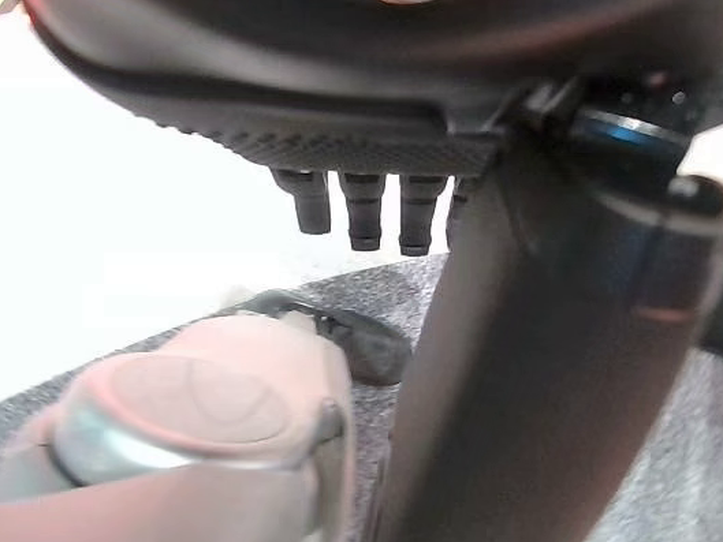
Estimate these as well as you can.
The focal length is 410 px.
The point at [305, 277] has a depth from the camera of 19.4 in.
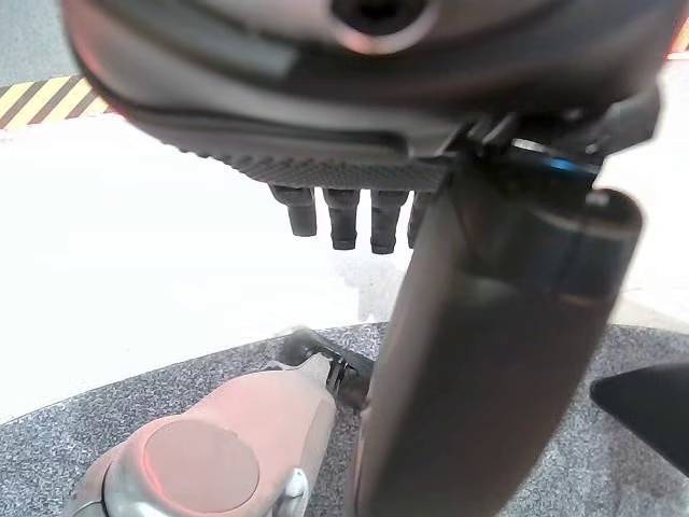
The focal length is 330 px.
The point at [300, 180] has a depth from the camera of 3.2 in.
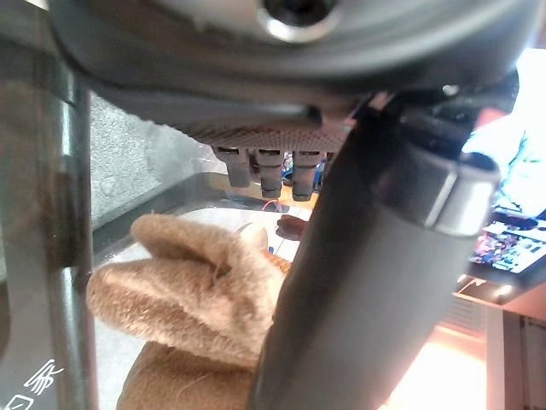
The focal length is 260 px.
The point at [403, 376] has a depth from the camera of 3.0 in.
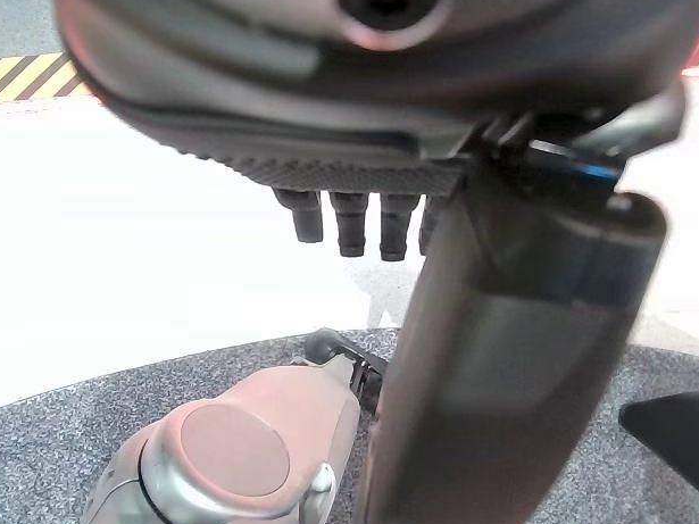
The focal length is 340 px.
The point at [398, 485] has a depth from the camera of 3.1 in.
